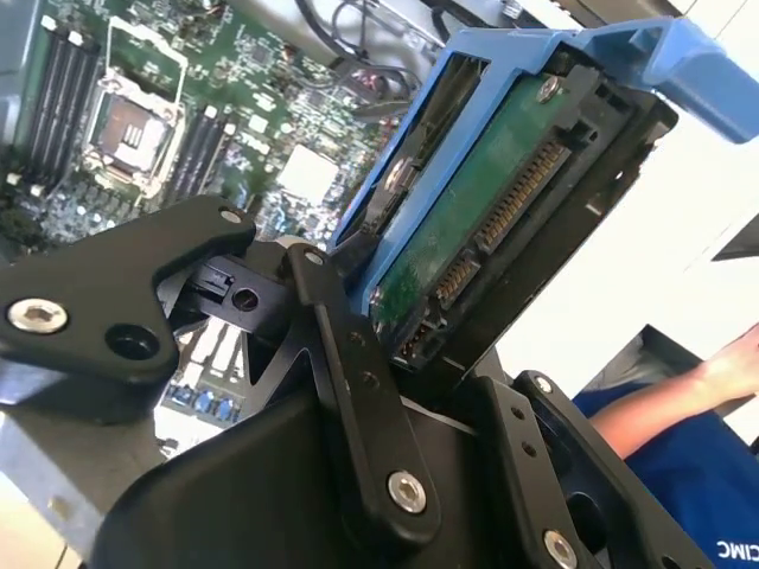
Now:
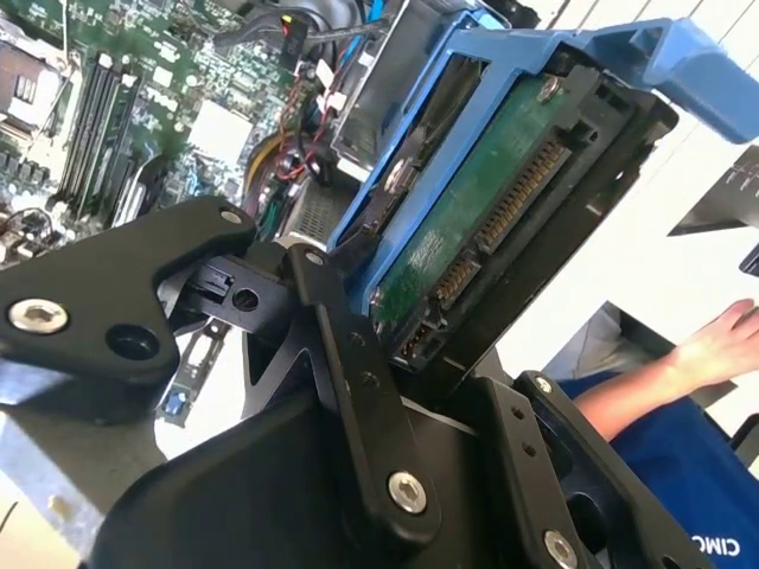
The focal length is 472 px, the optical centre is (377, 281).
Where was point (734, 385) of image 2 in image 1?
[751, 396]
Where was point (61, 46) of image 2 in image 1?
[172, 99]
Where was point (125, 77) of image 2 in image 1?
[227, 126]
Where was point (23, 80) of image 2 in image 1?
[131, 127]
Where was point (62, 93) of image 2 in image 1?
[165, 139]
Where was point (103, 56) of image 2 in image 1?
[209, 108]
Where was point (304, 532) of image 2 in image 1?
on the gripper
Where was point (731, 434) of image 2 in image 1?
[749, 443]
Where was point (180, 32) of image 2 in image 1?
[279, 85]
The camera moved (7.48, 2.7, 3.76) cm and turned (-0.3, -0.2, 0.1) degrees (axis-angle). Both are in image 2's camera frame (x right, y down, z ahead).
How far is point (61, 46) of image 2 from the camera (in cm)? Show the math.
In image 1: (172, 99)
Lens distortion: small
Corrected for the turn = (172, 99) rotated by (0.3, 0.2, -0.1) degrees = (173, 97)
Shift in x = 173 - 61 = 112 px
Pixels from centre = 173 - 377 = -204 px
Depth = (focal length × move right - pixels from centre × move ahead) / shift = (472 × 7.48 - (-204) × 3.76) / 112 = (3530.56 - (-767.04)) / 112 = 4297.6 / 112 = 38.4 cm
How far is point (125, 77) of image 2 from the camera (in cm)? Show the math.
In image 1: (227, 126)
Lens distortion: small
Corrected for the turn = (227, 126) rotated by (0.3, 0.2, -0.1) degrees = (228, 124)
Shift in x = 228 - 125 = 103 px
Pixels from centre = 228 - 377 = -149 px
Depth = (focal length × move right - pixels from centre × move ahead) / shift = (472 × 7.48 - (-149) × 3.76) / 103 = (3530.56 - (-560.24)) / 103 = 4090.8 / 103 = 39.7 cm
